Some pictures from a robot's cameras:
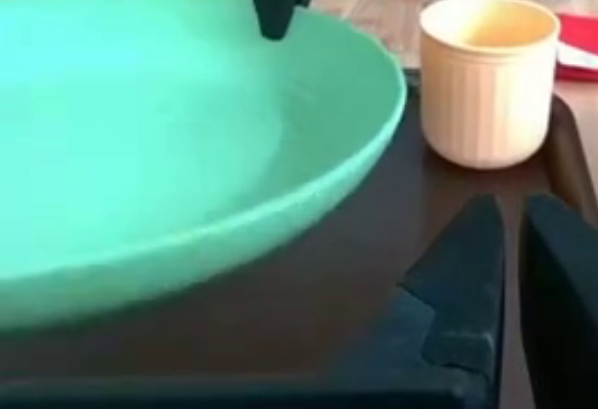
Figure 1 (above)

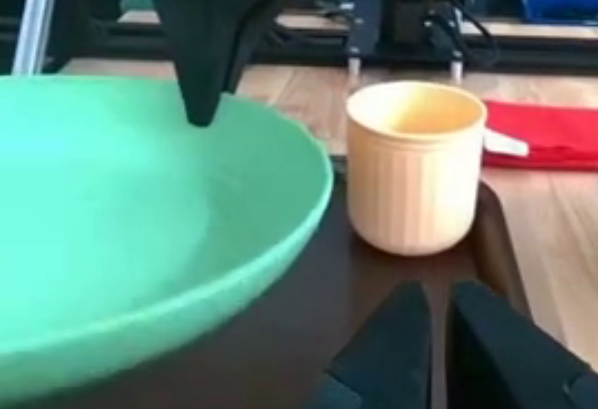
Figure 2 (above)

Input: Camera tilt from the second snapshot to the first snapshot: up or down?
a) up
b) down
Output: b
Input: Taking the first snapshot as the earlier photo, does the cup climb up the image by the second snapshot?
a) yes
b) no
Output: b
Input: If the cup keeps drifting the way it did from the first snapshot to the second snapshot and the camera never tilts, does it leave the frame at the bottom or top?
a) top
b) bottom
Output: b
